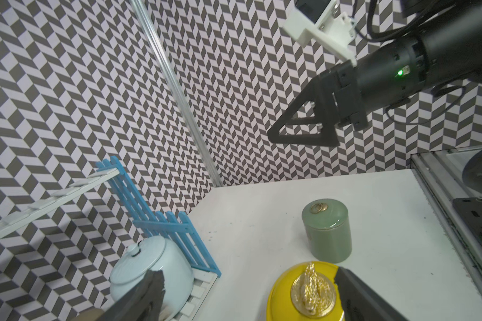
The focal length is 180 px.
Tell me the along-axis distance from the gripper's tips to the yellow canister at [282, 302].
0.063 m.
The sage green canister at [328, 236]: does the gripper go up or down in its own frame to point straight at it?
Down.
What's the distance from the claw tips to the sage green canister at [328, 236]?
0.270 m.
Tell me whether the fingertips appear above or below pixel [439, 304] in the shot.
Above.
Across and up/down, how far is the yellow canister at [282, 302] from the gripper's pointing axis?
Right 0.049 m, then down 0.138 m.
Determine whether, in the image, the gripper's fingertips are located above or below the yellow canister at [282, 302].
Above.
